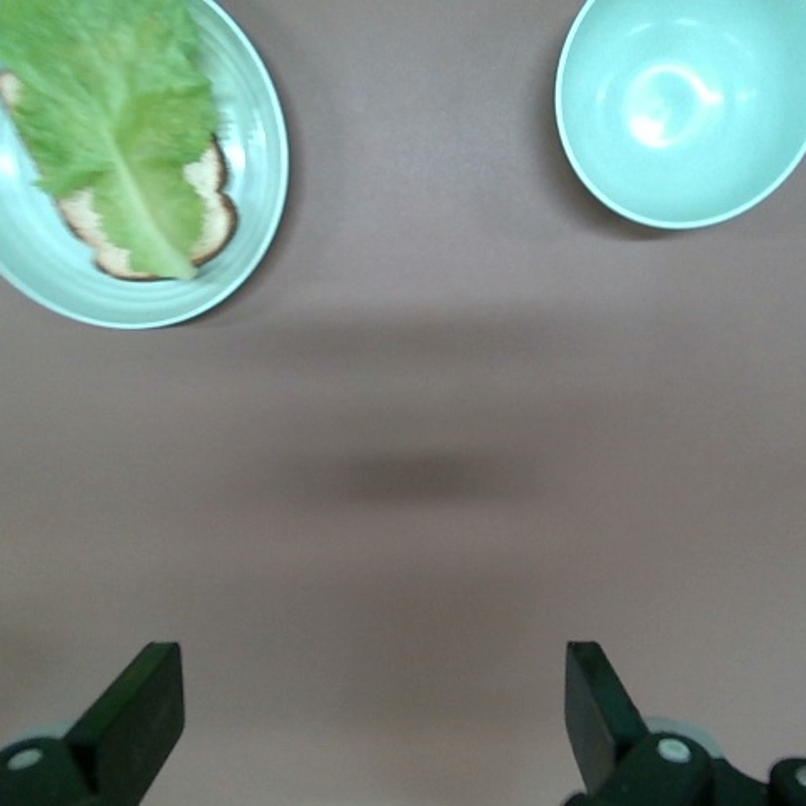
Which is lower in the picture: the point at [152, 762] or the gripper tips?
the point at [152, 762]
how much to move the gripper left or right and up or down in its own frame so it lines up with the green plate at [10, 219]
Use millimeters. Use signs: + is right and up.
[-233, 157]
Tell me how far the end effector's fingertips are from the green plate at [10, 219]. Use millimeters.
367
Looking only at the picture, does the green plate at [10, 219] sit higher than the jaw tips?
yes
